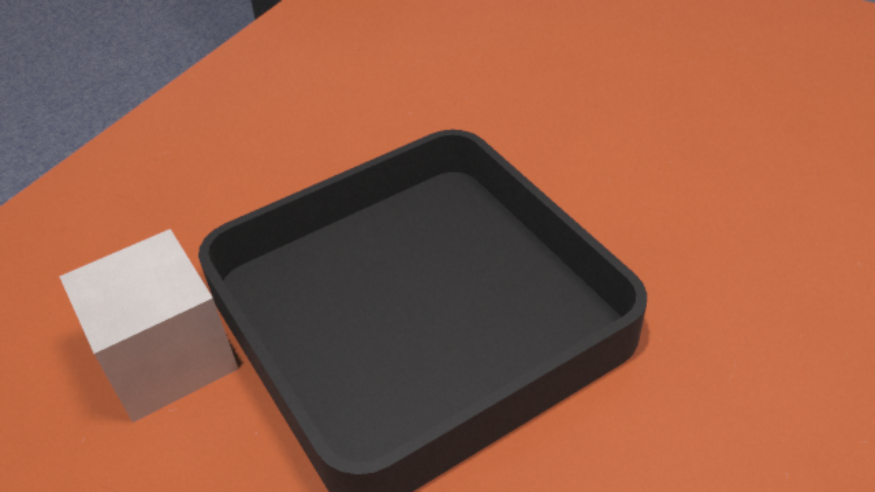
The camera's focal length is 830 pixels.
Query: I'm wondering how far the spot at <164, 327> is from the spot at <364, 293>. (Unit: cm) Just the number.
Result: 12.6
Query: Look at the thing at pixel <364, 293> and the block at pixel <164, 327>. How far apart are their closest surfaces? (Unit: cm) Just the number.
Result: 0.7
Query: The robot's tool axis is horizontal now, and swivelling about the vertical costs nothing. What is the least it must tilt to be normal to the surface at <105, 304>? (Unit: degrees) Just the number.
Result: 90
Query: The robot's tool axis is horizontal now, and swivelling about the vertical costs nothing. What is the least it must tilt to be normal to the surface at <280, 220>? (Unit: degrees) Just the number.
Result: 0
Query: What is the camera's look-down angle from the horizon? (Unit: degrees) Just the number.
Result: 46
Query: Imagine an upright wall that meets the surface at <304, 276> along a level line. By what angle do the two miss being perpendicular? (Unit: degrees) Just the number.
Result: 0
